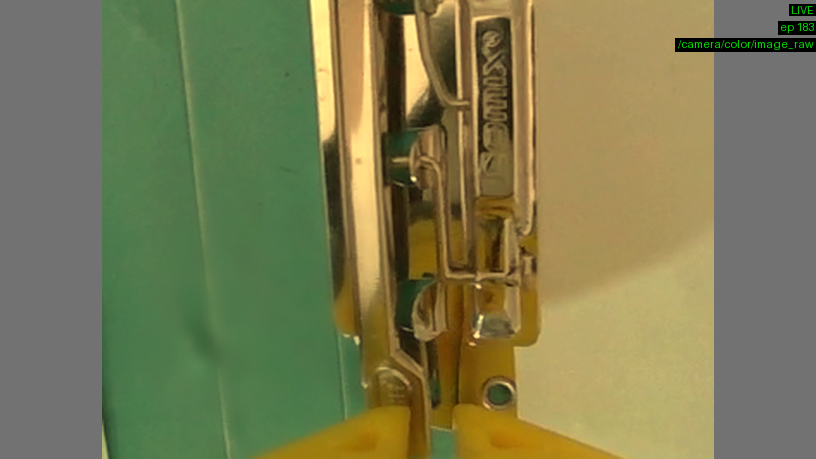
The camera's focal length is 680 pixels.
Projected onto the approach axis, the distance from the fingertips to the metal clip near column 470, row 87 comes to 2.0 centimetres.
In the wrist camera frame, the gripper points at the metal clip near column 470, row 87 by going up.
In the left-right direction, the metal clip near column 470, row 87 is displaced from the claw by 0.4 centimetres to the right.
